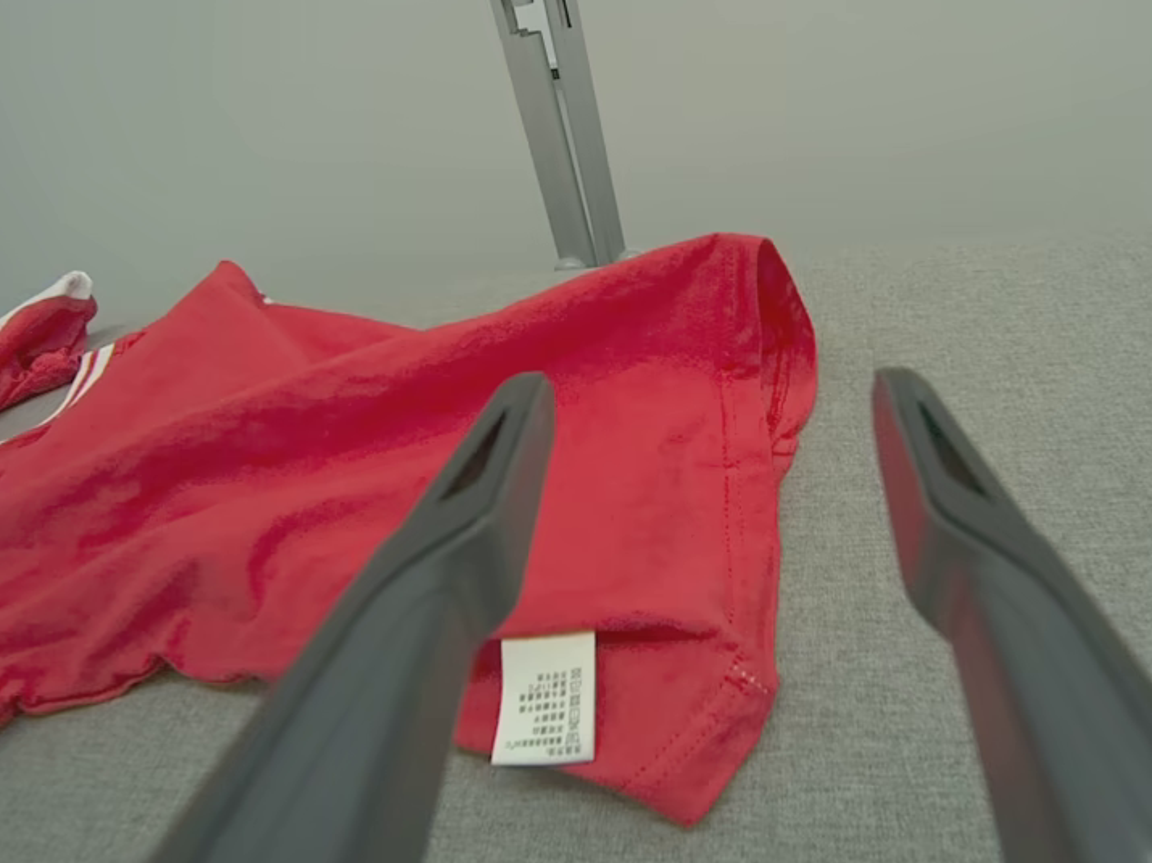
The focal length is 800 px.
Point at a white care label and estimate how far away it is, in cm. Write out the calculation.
Location: (550, 662)
Edges: (501, 698), (593, 700)
Size in the image = sqrt((593 - 501)**2 + (700 - 698)**2) = 92 px
Real size ~ 2.5 cm
Depth = focal length * real size / size in the image = 800 * 2.5 / 92 = 21.7 cm
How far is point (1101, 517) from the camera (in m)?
0.249
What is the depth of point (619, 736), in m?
0.198
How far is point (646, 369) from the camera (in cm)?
31.5
